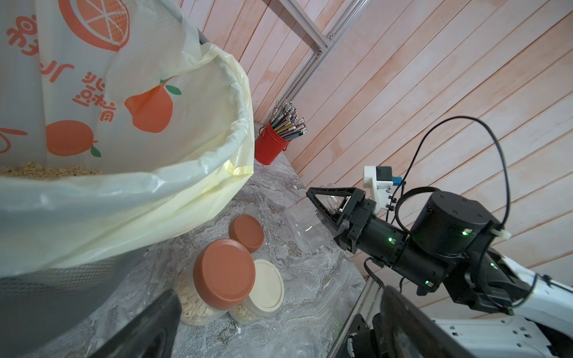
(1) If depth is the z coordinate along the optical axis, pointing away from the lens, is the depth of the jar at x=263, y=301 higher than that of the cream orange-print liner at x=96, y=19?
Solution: Yes
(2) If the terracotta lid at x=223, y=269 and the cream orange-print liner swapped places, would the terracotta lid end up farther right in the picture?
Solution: No
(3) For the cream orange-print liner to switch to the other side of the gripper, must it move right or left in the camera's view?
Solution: Right
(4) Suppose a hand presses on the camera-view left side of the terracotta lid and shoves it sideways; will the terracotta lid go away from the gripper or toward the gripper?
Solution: Toward the gripper
